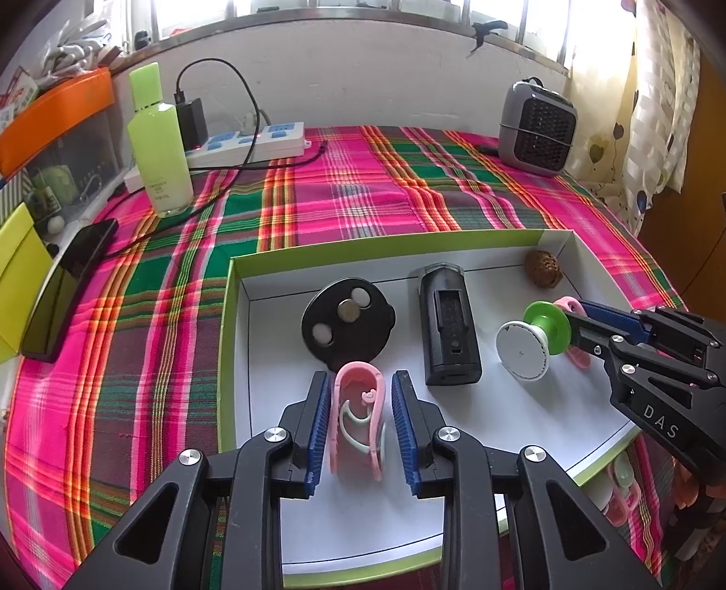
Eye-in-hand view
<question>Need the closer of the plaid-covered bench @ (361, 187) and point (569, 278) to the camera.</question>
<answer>Point (569, 278).</answer>
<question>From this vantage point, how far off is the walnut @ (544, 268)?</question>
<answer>Roughly 16.5 centimetres.</answer>
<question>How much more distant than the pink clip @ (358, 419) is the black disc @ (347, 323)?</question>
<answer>Roughly 2.5 centimetres.</answer>
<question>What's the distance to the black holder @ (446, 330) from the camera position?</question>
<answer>Roughly 13.0 centimetres.</answer>
